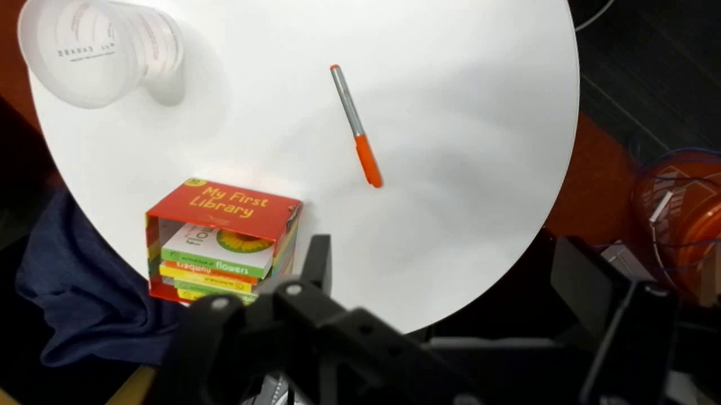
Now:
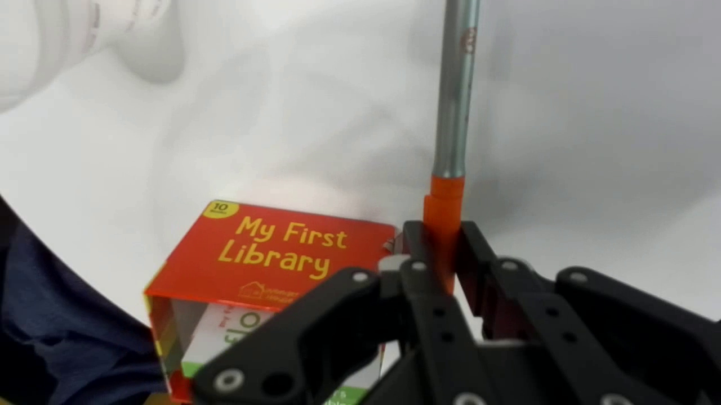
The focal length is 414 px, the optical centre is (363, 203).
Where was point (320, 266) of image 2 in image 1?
[247, 212]
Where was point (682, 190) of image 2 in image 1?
[455, 185]
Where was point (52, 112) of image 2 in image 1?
[103, 117]
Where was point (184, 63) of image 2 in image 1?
[183, 95]
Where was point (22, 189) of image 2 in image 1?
[74, 163]
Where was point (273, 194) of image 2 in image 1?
[227, 176]
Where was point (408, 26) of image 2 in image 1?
[301, 85]
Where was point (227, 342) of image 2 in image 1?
[187, 243]
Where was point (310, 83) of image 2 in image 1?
[251, 111]
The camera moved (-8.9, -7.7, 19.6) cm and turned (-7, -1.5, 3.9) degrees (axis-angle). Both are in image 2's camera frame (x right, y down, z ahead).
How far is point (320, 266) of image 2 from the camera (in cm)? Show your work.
In image 1: (247, 212)
Lens distortion: small
Without the rotation = (247, 212) rotated by (7, 1.5, -3.9) degrees = (257, 169)
Shift in y = 169 − 266 = -97 px
Pixels from centre = 169 − 203 = -34 px
Depth = (focal length × move down − pixels from centre × move ahead) ÷ shift = (414 × (-7.7) − (-34) × 19.6) ÷ (-97) = (-3187.8 − (-666.4)) ÷ (-97) = -2521.4 ÷ (-97) = 26.0 cm
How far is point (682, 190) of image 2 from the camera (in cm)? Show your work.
In image 1: (455, 185)
Lens distortion: small
Without the rotation = (455, 185) rotated by (7, 1.5, -3.9) degrees = (465, 127)
Shift in x = 465 − 682 = -217 px
Pixels from centre = 465 − 363 = 102 px
Depth = (focal length × move right − pixels from centre × move ahead) ÷ shift = (414 × (-8.9) − 102 × 19.6) ÷ (-217) = (-3684.6 − 1999.2) ÷ (-217) = -5683.8 ÷ (-217) = 26.2 cm
